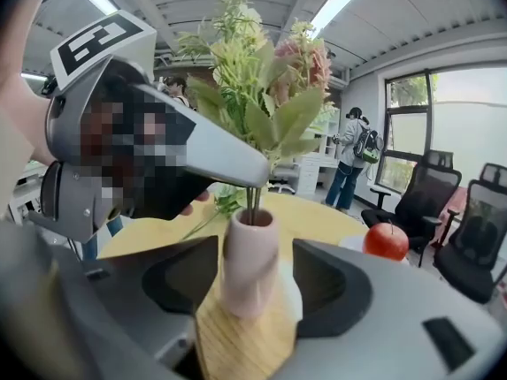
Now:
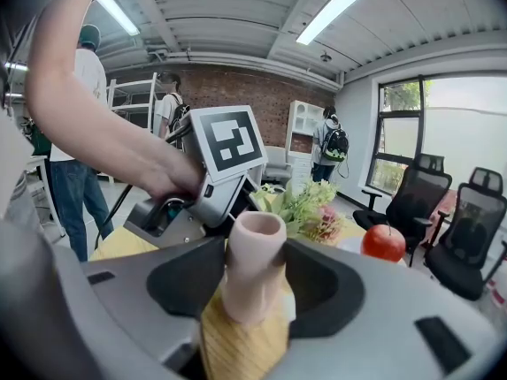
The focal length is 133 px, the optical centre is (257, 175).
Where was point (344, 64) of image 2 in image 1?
[349, 61]
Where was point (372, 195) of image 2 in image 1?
[381, 194]
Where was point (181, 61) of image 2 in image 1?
[187, 64]
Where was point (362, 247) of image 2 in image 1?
[364, 245]
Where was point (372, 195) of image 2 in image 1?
[380, 194]
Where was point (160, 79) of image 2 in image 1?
[166, 83]
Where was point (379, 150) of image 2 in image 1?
[387, 147]
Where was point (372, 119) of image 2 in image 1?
[380, 116]
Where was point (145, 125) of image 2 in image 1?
hidden
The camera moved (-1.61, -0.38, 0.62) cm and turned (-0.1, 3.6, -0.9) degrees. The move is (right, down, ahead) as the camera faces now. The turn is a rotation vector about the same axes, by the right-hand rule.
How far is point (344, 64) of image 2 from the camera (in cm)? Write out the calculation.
In image 1: (349, 61)
Lens distortion: too large to triangulate
Depth by eye: about 206.3 cm
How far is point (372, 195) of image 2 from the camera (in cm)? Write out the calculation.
In image 1: (380, 194)
Lens distortion: too large to triangulate
Depth by eye: about 99.3 cm
